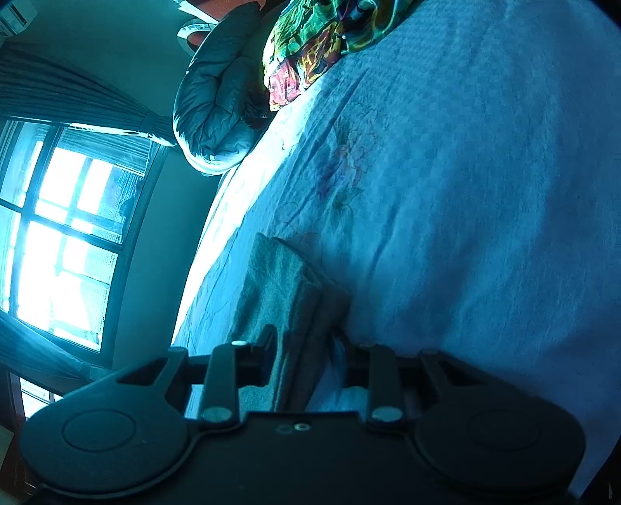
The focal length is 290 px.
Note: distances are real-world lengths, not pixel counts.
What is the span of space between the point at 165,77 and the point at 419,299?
6.576ft

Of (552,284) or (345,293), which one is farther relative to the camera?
(345,293)

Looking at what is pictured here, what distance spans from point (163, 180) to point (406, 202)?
1.84 meters

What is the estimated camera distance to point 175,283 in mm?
1721

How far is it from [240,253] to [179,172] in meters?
1.54

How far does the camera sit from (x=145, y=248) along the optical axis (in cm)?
164.5

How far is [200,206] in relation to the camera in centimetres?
172.3

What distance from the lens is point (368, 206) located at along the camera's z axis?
0.17m

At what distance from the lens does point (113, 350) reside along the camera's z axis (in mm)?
1637

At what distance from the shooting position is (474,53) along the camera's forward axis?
4.22 inches

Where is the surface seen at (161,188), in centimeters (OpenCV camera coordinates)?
(-90.8, -49.0, 162.8)

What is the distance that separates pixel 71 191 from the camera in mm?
2085

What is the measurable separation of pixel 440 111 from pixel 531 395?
13.8 cm

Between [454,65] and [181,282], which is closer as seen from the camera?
[454,65]

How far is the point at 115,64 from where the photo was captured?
1242 mm

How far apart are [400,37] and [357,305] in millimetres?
236

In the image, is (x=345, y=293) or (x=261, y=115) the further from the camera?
(x=261, y=115)

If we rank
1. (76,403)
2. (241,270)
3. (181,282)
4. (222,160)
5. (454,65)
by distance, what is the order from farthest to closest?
1. (181,282)
2. (222,160)
3. (241,270)
4. (454,65)
5. (76,403)

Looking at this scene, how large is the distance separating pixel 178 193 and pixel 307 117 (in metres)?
1.56

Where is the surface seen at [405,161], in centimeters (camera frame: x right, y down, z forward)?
(5.5, -5.7, 14.4)

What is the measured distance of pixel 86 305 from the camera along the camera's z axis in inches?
69.29

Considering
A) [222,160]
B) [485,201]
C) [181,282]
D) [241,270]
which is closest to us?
[485,201]

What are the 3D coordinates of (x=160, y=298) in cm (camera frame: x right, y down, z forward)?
(-93.4, 21.6, 170.2)
